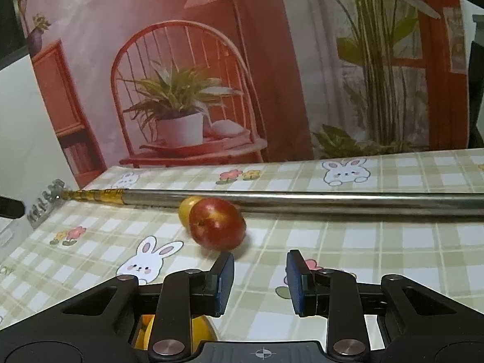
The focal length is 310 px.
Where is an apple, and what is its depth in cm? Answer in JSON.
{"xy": [217, 227], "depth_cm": 35.0}
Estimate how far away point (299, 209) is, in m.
0.398
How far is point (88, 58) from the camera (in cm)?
76.0
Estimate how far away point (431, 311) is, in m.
0.070
